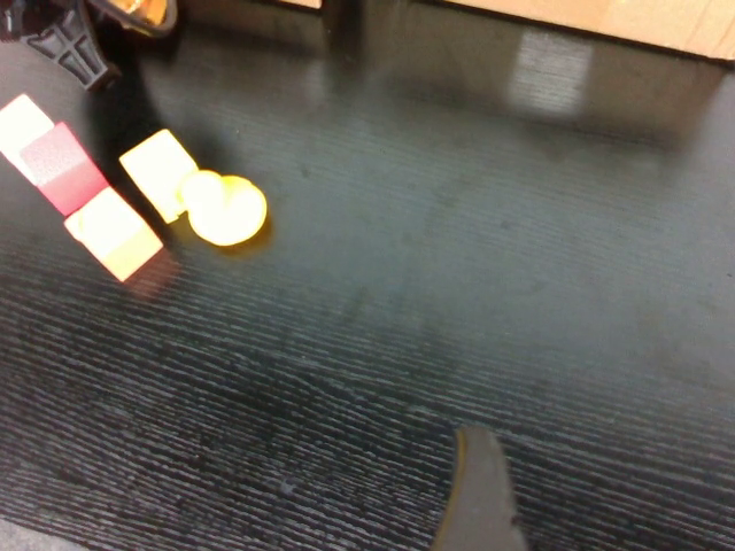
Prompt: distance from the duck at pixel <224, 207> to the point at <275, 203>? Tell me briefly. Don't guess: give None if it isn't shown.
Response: Somewhere around 4.0 centimeters.

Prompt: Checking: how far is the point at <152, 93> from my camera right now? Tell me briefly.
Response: About 50.1 centimeters.

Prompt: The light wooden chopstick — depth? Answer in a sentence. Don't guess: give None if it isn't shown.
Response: None

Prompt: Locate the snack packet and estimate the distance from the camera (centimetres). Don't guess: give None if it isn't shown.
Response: None

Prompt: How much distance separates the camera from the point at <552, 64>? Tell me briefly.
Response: Estimated at 50.5 centimeters.

